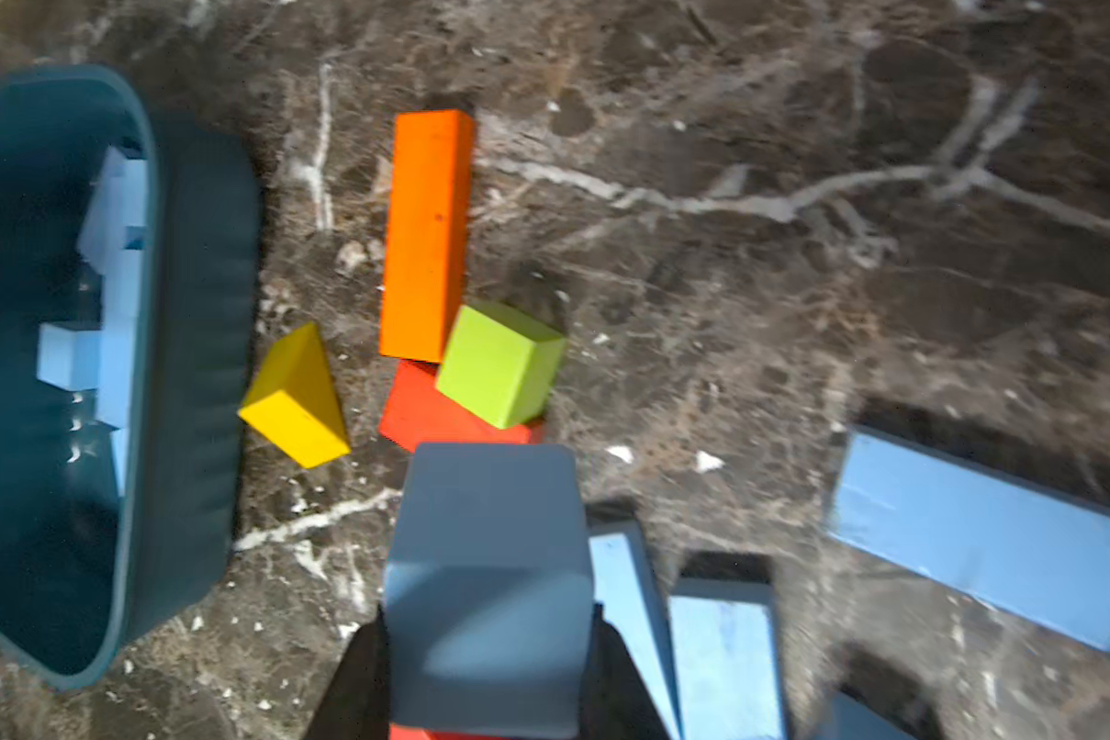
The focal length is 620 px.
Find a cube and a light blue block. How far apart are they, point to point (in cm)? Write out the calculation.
Cube: pixel (491, 563), depth ≈ 8.9 cm
Light blue block: pixel (626, 589), depth ≈ 19.6 cm
Gap in the image plane ≈ 6.9 cm
Depth gap = 19.6 − 8.9 = 10.7 cm
Straight-line distance = √(gap in the image plane² + depth gap²) = √(6.9² + 10.7²) = 12.7 cm
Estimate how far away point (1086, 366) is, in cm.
15.6
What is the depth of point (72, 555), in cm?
34.0
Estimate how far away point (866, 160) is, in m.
0.179
